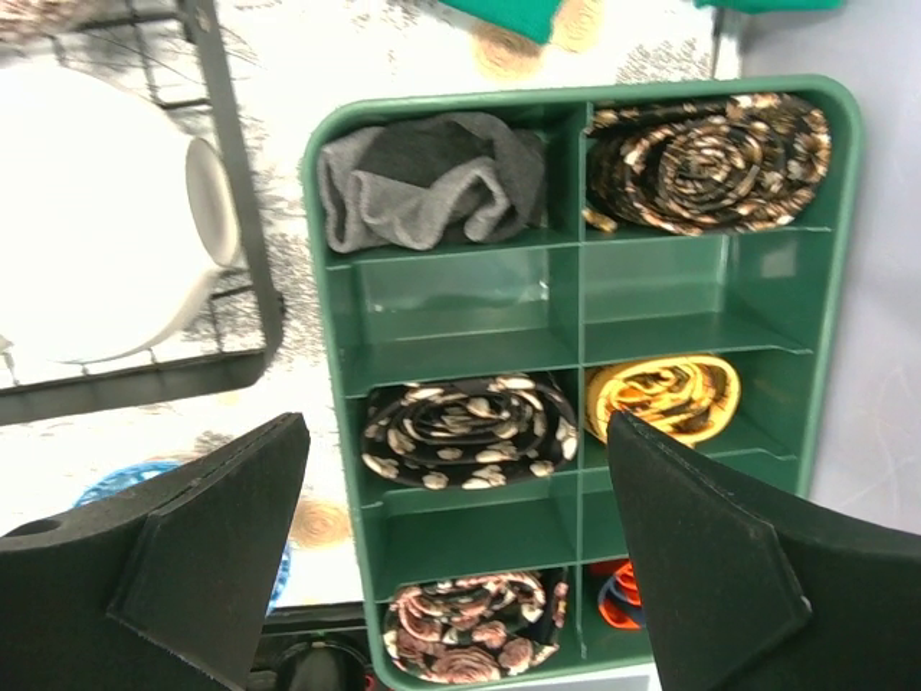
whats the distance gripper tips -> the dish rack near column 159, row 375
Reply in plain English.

The fingertips are 8.4 inches from the dish rack near column 159, row 375.

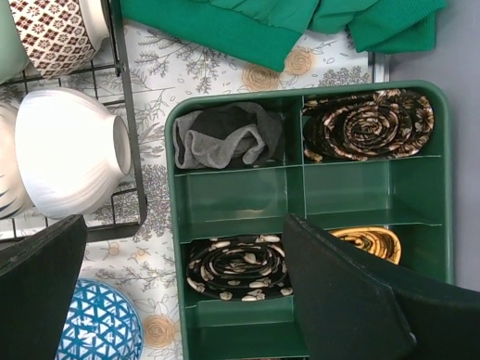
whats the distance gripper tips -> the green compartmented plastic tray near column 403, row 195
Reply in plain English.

The fingertips are 12.0 inches from the green compartmented plastic tray near column 403, row 195.

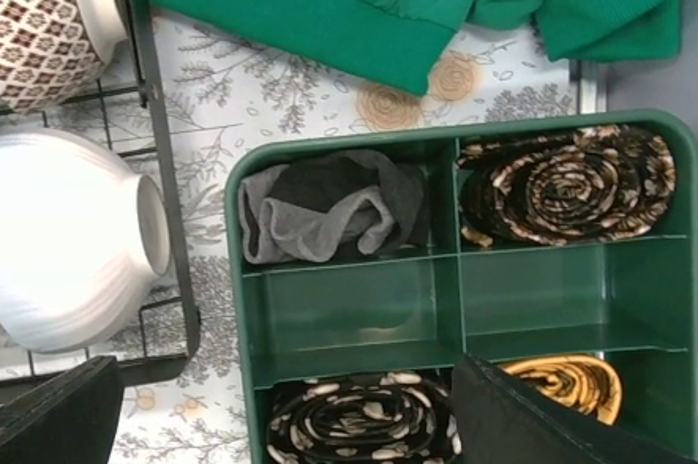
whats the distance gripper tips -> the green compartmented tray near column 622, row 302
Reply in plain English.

The fingertips are 12.0 inches from the green compartmented tray near column 622, row 302.

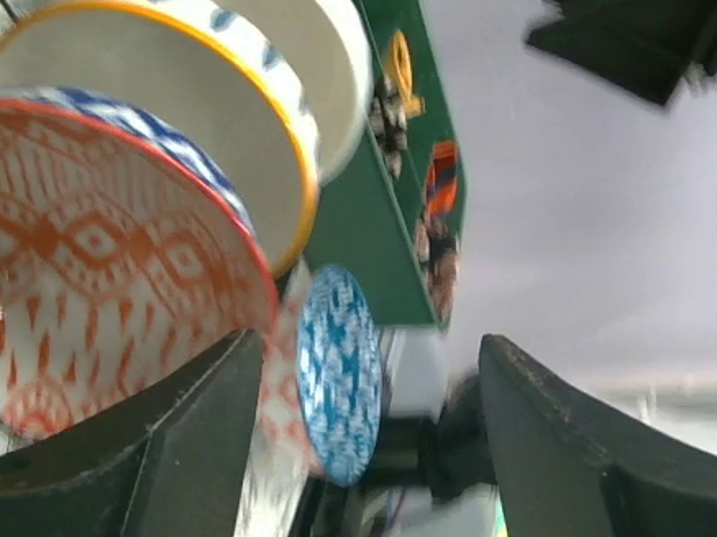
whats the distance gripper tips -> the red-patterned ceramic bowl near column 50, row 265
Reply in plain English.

The fingertips are 4.6 inches from the red-patterned ceramic bowl near column 50, row 265.

